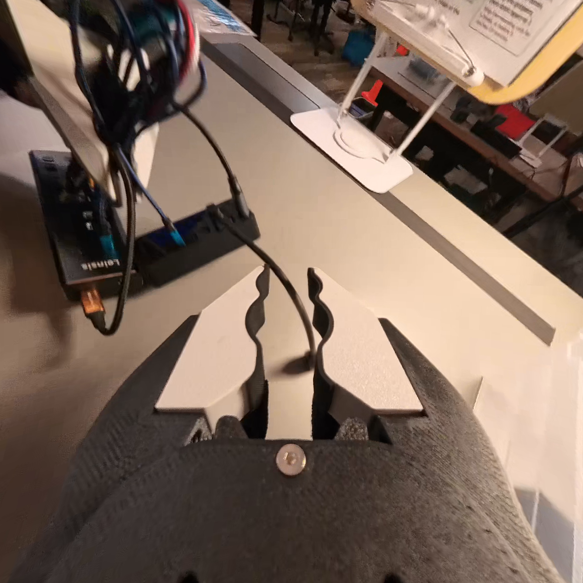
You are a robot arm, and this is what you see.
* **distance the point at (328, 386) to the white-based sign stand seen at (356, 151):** 49.1 cm
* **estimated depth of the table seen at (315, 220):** 34.2 cm
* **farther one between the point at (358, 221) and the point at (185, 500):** the point at (358, 221)
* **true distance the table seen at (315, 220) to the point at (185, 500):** 33.2 cm
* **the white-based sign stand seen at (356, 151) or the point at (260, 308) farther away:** the white-based sign stand seen at (356, 151)
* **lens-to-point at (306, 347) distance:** 24.6 cm
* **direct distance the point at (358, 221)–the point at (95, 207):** 31.4 cm
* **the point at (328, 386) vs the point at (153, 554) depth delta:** 3.2 cm
